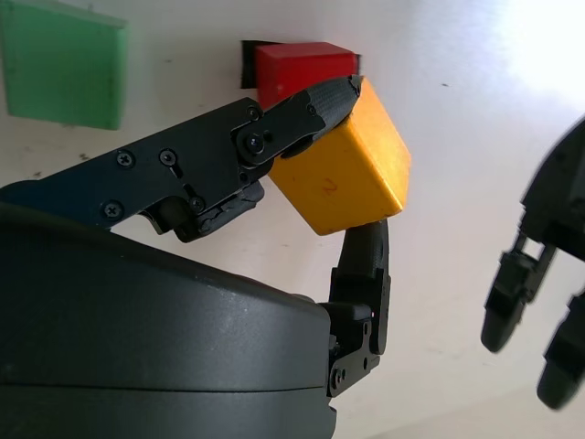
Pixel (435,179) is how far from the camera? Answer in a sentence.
Seen from the camera, pixel (435,179) lies at a depth of 34.4 cm.
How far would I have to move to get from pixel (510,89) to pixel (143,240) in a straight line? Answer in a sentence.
Between pixel (510,89) and pixel (143,240), the distance is 33.3 cm.
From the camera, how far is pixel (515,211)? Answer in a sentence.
In camera coordinates, pixel (515,211) has a depth of 40.7 cm.
